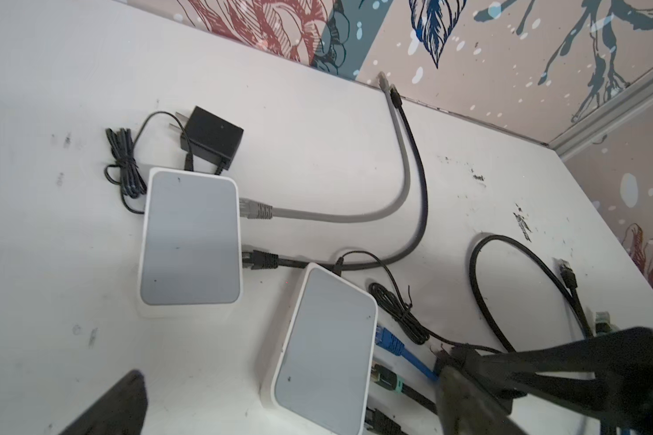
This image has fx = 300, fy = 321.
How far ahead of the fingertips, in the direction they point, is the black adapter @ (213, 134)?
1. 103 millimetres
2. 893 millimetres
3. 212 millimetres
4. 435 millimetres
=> 3
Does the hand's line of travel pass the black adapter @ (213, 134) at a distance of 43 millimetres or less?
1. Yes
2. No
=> 2
